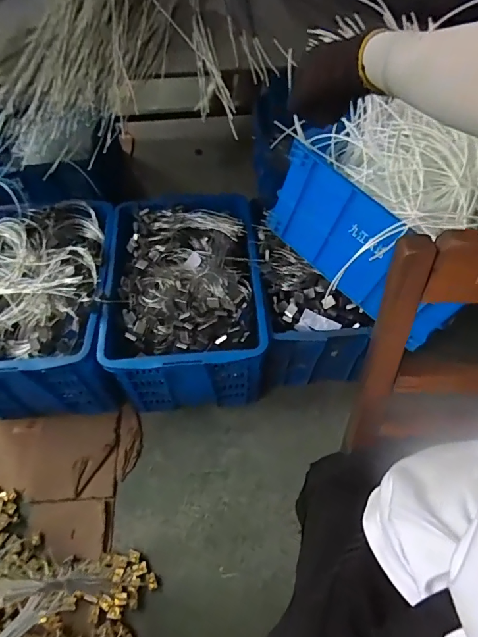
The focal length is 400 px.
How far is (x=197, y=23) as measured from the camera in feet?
3.594

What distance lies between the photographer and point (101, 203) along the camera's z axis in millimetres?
1358

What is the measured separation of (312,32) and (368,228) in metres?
0.514

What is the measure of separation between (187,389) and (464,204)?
2.754ft

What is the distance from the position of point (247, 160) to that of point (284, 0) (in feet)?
3.174

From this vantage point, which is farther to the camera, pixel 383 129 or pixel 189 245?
pixel 189 245

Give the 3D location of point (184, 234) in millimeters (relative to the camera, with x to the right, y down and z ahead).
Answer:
(-176, -267, 1287)

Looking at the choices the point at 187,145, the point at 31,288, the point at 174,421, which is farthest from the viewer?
the point at 187,145

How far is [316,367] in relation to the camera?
1.216 metres

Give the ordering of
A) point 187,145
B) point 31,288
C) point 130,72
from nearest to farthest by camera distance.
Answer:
point 130,72 < point 31,288 < point 187,145

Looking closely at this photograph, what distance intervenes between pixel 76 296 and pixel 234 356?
482mm

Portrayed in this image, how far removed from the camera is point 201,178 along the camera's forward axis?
216.4cm

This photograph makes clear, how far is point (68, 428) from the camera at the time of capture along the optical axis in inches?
49.58

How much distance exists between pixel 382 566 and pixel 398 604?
0.127 ft

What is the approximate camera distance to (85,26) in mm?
1055

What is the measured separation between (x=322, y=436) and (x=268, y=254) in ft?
1.882

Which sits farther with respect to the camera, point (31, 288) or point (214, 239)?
point (214, 239)

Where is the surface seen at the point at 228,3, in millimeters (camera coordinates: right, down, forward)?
(-29, -885, 1158)

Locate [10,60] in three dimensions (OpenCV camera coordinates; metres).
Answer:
(-0.583, -0.660, 1.037)

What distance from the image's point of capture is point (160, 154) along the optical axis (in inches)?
84.95

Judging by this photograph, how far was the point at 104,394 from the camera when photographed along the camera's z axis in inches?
47.88

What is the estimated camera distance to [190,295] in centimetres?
108.4
